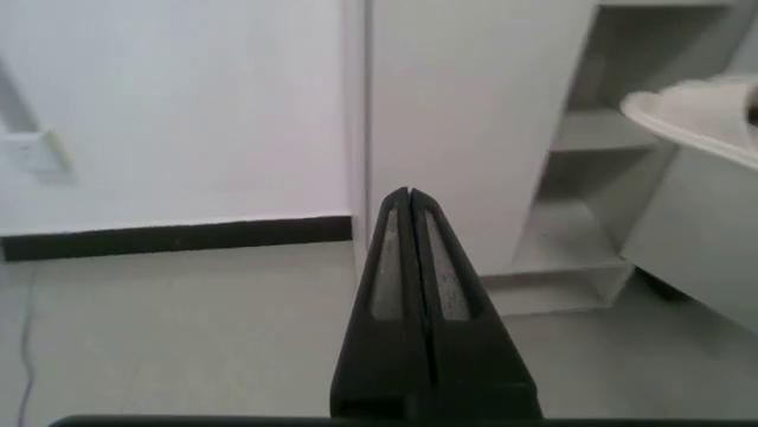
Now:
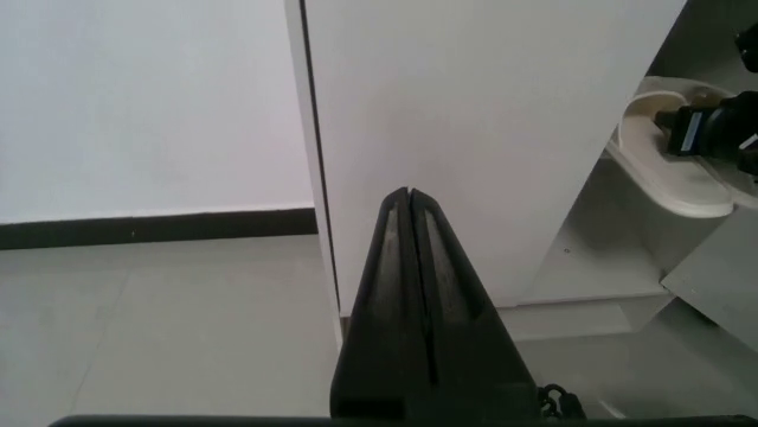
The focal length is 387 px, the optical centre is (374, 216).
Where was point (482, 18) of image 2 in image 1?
[478, 48]
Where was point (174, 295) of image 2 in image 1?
[216, 291]
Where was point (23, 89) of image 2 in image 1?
[117, 116]
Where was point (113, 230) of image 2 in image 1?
[162, 238]
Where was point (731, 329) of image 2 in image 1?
[665, 280]
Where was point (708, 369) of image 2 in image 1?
[661, 331]
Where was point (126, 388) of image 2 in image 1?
[181, 365]
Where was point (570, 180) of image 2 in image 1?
[537, 157]
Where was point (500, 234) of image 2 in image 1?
[492, 201]
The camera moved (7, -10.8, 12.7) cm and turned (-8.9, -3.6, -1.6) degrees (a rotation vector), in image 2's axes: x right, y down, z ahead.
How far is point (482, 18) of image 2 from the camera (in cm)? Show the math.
Same point in image 1: (478, 48)
Lens distortion: small
Corrected for the turn = (478, 48) rotated by (8.9, 3.6, 1.6) degrees = (521, -30)
Disparity in y = -30 - 18 = -48 px
Pixels from centre = -30 - 216 = -246 px
Depth = (focal length * move down - pixels from centre * move ahead) / disparity = (387 * (-10.8) - (-246) * 12.7) / (-48) = (-4179.6 - (-3124.2)) / (-48) = -1055.4 / (-48) = 22.0 cm
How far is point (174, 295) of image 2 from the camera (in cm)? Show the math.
Same point in image 1: (216, 291)
Lens distortion: small
Corrected for the turn = (216, 291) rotated by (8.9, 3.6, 1.6) degrees = (245, 225)
Disparity in x = 245 - 174 = 71 px
Pixels from centre = 245 - 374 = -129 px
Depth = (focal length * move right - pixels from centre * move ahead) / disparity = (387 * 7 - (-129) * 12.7) / 71 = (2709 - (-1638.3)) / 71 = 4347.3 / 71 = 61.2 cm
